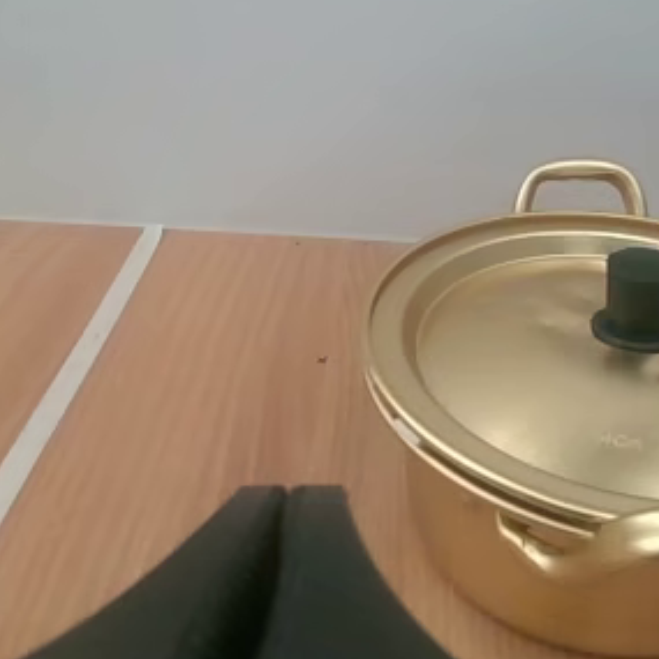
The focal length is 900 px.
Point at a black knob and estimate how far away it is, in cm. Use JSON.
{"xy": [639, 299], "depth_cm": 26.8}
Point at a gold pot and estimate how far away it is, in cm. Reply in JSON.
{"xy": [634, 574], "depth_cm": 21.0}
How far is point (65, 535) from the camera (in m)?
0.305
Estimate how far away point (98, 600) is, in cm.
28.2
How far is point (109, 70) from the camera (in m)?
0.454
